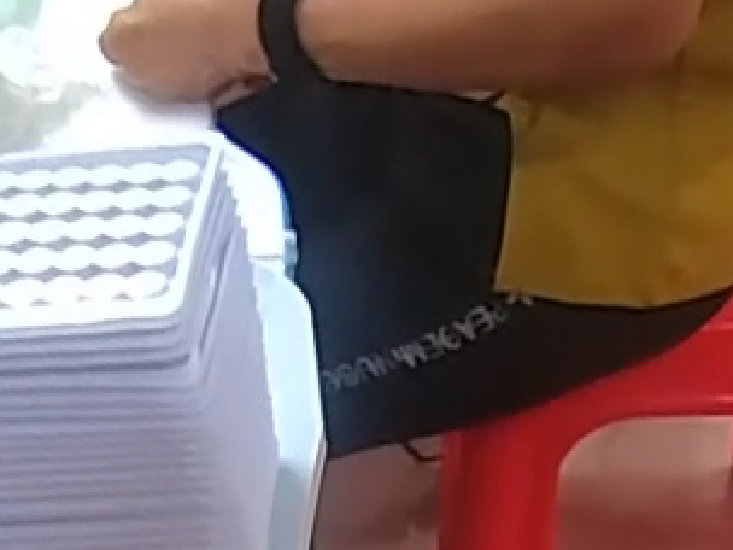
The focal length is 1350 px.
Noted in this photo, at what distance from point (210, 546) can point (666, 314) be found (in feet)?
1.663

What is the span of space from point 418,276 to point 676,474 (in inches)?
25.38

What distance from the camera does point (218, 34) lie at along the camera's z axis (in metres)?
0.800

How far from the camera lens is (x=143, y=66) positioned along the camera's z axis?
831mm

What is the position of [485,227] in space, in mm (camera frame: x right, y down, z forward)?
(80, -31, 899)

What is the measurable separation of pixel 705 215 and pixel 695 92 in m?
0.082

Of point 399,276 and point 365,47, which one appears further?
point 399,276

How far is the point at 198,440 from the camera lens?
38.8cm

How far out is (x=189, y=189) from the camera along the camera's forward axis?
420mm

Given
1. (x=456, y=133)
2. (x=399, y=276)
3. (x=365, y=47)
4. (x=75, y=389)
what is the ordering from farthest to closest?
(x=399, y=276) → (x=456, y=133) → (x=365, y=47) → (x=75, y=389)

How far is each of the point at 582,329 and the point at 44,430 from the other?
1.710 ft

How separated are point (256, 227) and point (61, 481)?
1.393 ft

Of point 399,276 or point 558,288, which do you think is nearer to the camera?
point 558,288

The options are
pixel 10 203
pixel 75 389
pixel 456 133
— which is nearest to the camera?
pixel 75 389

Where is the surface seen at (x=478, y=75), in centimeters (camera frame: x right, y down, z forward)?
(6.2, -10.9, 75.3)

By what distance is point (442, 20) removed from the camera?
719mm

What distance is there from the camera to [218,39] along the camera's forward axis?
80.2cm

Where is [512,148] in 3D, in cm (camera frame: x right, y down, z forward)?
(9.2, -7.8, 84.9)

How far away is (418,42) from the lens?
0.740m

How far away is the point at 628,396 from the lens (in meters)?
0.960

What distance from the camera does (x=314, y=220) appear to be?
908 mm

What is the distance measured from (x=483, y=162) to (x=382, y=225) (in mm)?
90
